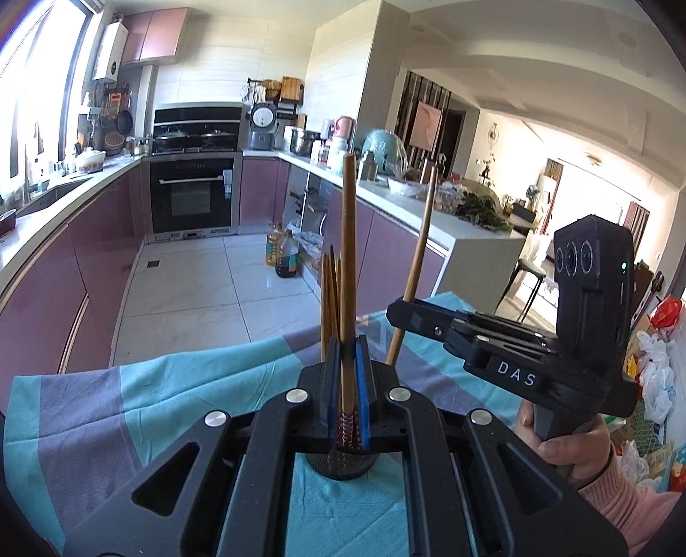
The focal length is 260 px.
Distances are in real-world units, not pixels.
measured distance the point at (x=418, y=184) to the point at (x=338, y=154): 78 cm
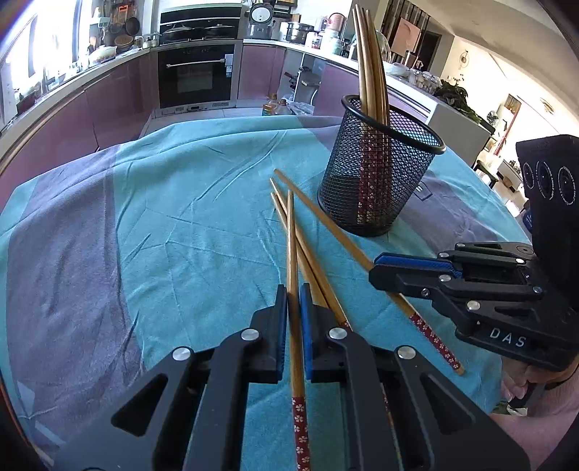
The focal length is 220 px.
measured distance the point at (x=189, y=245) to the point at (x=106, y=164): 17 cm
